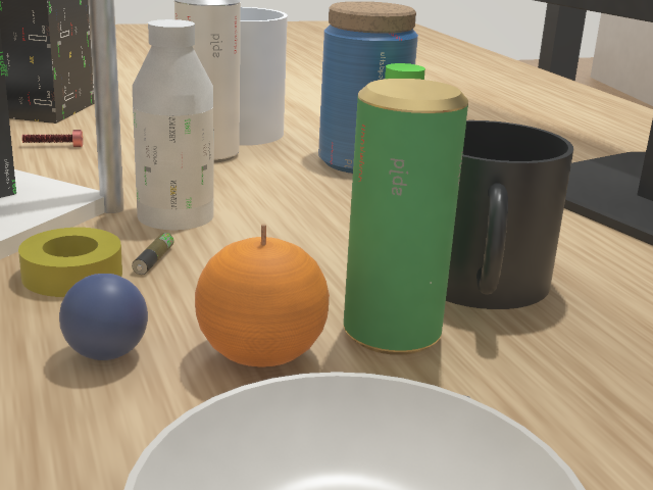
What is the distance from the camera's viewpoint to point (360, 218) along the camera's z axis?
42.4cm

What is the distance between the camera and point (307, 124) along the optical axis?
0.849 metres

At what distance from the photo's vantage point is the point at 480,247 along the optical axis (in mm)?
485

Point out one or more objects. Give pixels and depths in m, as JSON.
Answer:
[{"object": "can", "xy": [403, 212], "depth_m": 0.410}, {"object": "bottle", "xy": [172, 131], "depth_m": 0.557}, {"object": "battery", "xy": [152, 253], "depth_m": 0.525}, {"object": "bolt", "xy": [57, 139], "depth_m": 0.737}]

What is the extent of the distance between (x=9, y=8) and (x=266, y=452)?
1.918 ft

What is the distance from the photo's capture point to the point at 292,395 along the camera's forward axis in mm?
359

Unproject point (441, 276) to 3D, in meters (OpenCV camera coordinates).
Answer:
(0.058, 0.016, 0.434)

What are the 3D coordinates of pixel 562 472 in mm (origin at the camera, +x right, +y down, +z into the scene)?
(86, 82, 314)

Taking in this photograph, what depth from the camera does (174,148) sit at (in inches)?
22.12

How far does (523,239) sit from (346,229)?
152 mm

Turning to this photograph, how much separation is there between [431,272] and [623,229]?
0.814 feet

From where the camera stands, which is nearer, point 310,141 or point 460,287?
point 460,287

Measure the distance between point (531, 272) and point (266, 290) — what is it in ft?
0.579

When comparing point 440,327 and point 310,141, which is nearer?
point 440,327

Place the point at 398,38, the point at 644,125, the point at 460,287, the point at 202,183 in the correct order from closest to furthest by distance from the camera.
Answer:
the point at 460,287
the point at 202,183
the point at 398,38
the point at 644,125

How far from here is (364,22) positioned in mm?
662

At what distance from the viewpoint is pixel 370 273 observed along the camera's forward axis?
42.8 centimetres

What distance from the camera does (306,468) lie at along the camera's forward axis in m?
0.346
